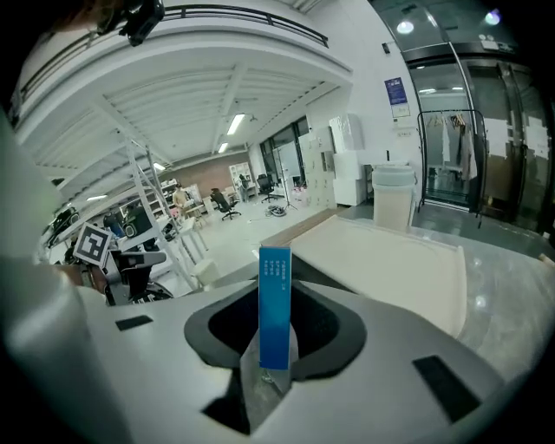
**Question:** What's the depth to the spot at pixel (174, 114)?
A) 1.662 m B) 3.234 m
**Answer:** A

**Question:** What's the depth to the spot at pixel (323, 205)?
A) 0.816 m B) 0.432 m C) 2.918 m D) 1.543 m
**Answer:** C

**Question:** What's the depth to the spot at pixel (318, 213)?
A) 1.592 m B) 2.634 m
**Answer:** B

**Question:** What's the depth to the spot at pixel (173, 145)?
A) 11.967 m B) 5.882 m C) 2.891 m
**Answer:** C

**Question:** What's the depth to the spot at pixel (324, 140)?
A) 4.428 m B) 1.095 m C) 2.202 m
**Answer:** C

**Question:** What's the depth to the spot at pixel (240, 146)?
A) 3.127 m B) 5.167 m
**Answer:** B

